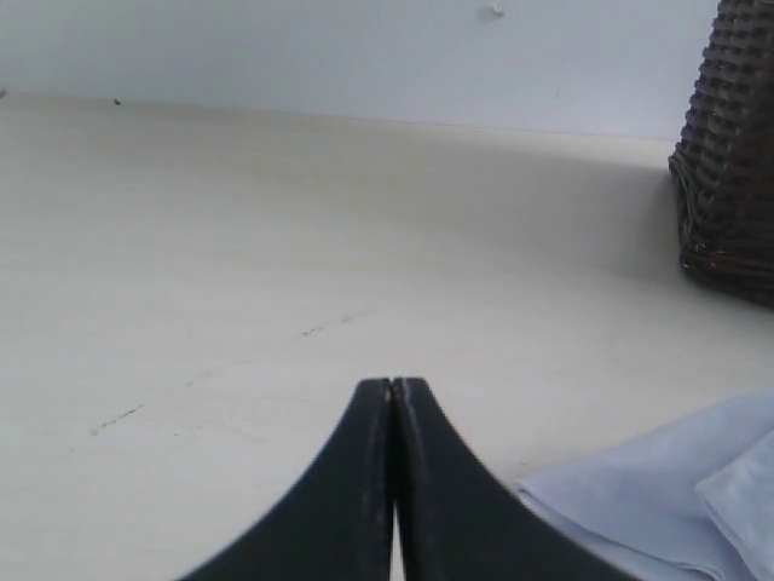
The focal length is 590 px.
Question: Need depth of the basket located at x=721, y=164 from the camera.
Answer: roughly 42.9 cm

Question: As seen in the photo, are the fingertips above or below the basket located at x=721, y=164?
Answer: below

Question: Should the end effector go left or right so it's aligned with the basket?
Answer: right

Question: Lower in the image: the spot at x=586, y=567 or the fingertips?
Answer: the spot at x=586, y=567

